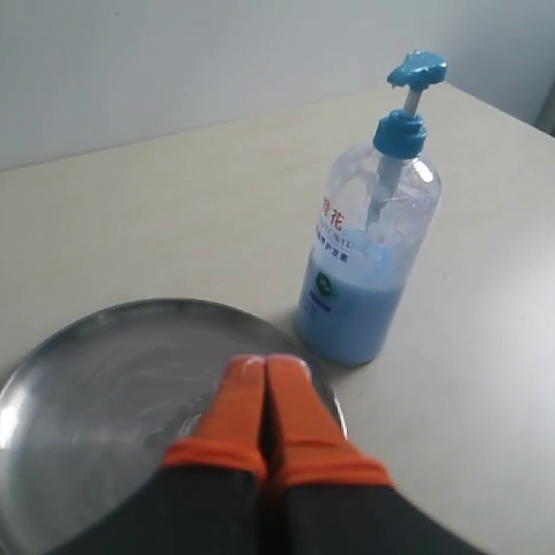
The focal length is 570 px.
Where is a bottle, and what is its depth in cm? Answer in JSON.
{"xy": [379, 201], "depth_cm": 40.1}
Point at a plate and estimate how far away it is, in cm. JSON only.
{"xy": [84, 419], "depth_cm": 42.2}
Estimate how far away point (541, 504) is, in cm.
41.9
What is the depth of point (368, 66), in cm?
93.2
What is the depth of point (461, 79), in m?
1.126
